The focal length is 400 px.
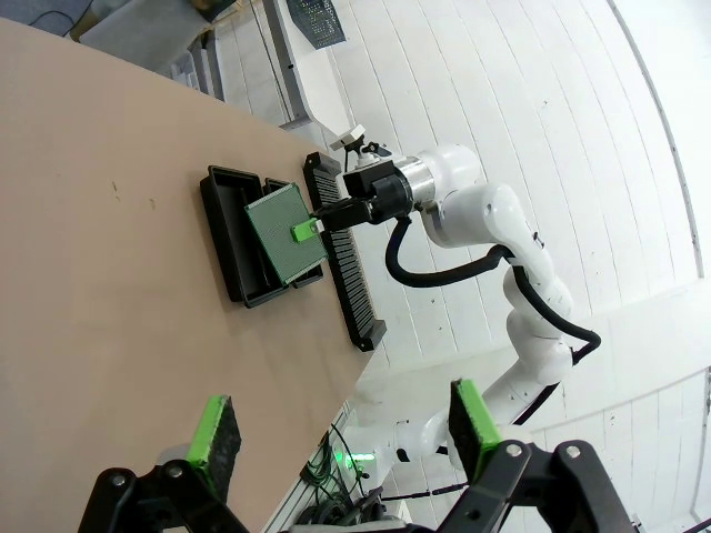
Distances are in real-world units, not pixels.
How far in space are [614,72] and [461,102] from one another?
35.76 inches

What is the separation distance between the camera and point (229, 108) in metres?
0.617

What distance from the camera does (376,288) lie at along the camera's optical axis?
2110mm

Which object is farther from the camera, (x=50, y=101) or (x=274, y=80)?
(x=274, y=80)

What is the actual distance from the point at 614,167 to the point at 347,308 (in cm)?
173.0

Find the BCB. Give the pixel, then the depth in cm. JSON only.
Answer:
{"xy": [280, 231], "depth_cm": 52.7}

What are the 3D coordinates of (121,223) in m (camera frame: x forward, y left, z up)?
(0.345, 0.227, 0.047)

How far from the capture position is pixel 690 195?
5.264 ft

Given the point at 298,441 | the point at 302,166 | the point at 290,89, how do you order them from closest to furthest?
the point at 298,441 → the point at 302,166 → the point at 290,89

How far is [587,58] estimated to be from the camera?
66.67 inches

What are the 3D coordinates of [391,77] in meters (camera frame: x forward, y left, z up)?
(2.023, -0.204, 1.068)

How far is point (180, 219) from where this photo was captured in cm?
44.1

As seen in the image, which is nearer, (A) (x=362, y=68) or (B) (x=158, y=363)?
(B) (x=158, y=363)

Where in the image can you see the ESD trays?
(228, 217)

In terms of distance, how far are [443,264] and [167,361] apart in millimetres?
1773

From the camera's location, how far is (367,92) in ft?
6.763

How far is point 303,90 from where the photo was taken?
3.790ft

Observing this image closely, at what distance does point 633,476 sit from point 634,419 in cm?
41.8

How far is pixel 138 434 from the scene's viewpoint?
11.71 inches
